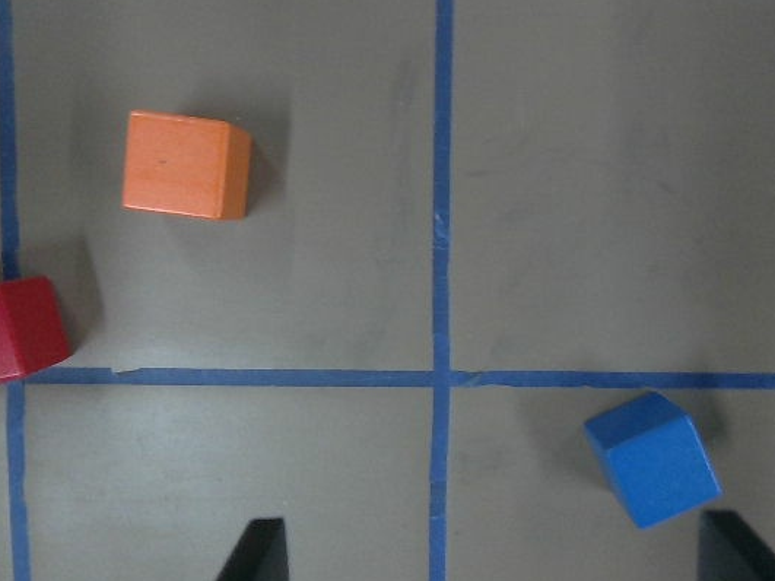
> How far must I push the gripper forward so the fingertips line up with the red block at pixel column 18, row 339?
0.187 metres
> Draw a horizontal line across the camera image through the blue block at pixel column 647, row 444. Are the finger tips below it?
Yes
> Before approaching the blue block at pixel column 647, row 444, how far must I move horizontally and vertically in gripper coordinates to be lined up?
0.098 metres to the right, 0.048 metres down
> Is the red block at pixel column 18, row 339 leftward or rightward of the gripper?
Left
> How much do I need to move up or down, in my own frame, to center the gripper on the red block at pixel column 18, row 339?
0.009 metres up
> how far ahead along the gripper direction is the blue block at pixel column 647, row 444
0.194 metres
